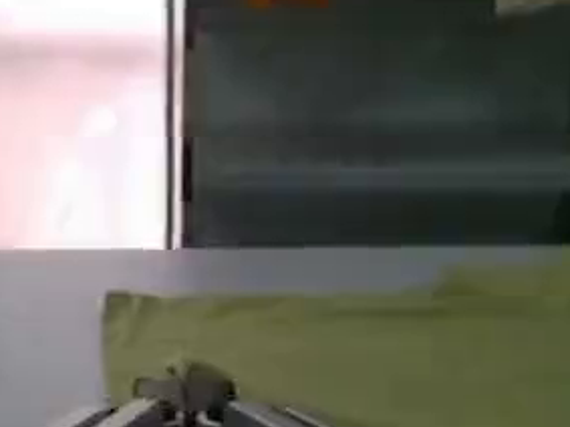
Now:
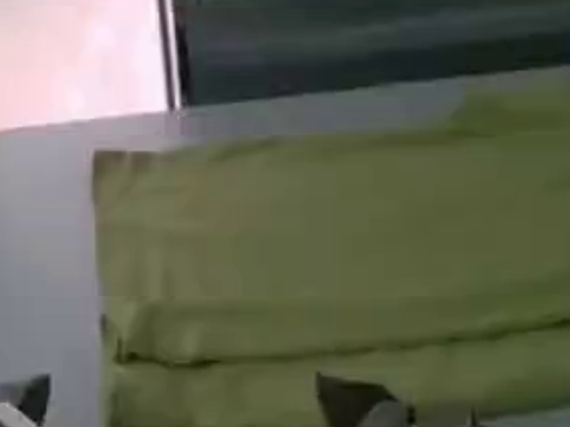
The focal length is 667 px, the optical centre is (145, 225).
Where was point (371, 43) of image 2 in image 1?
[362, 182]
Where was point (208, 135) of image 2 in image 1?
[209, 282]
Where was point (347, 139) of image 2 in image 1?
[337, 303]
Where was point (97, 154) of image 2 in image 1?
[108, 296]
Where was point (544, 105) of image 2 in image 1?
[515, 289]
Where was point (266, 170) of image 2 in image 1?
[263, 328]
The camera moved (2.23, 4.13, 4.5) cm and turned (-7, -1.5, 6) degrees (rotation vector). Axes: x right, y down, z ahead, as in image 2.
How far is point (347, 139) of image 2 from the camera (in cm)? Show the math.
Match in image 1: (337, 303)
Lens distortion: small
With the camera's turn undone = (337, 303) rotated by (7, 1.5, -6) degrees = (358, 200)
Disparity in y = 200 − 139 = 61 px
Pixels from centre = 200 − 225 = -25 px
Depth = (focal length × move down − pixels from centre × move ahead) ÷ disparity = (667 × 4.13 − (-25) × 4.5) ÷ 61 = (2754.71 − (-112.5)) ÷ 61 = 2867.21 ÷ 61 = 47.0 cm
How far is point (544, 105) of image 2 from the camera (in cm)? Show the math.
Match in image 1: (515, 289)
Lens distortion: small
With the camera's turn undone = (515, 289) rotated by (7, 1.5, -6) degrees = (538, 167)
Disparity in y = 167 − 105 = 62 px
Pixels from centre = 167 − 225 = -58 px
Depth = (focal length × move down − pixels from centre × move ahead) ÷ disparity = (667 × 4.13 − (-58) × 4.5) ÷ 62 = (2754.71 − (-261)) ÷ 62 = 3015.71 ÷ 62 = 48.6 cm
